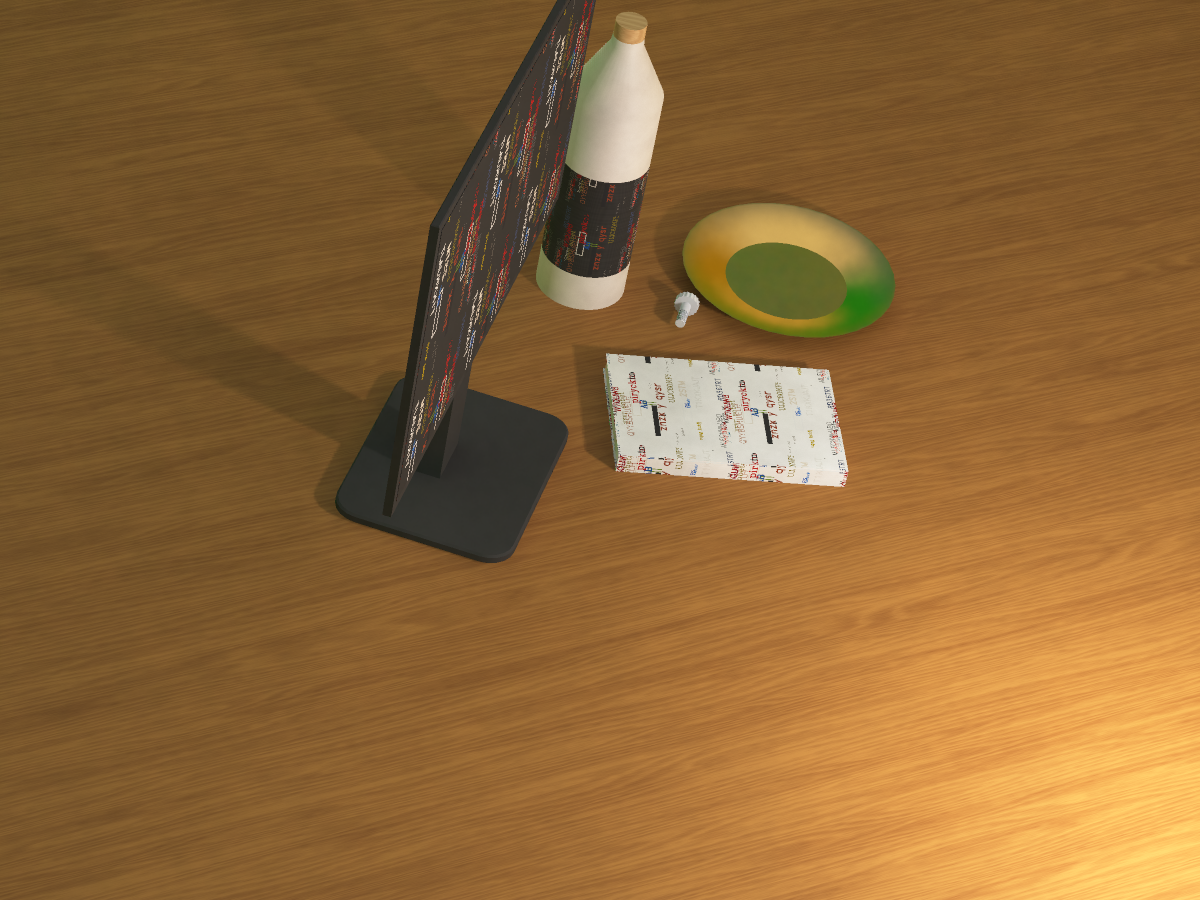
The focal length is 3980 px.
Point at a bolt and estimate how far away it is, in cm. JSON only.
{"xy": [685, 307], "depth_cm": 387.4}
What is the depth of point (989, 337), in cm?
394.4
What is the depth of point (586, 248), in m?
3.83
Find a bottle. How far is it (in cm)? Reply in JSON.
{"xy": [603, 173], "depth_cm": 376.8}
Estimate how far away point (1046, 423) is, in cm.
385.3
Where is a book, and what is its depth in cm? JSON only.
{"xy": [724, 420], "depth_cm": 374.8}
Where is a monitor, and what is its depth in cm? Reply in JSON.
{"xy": [458, 303], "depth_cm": 337.5}
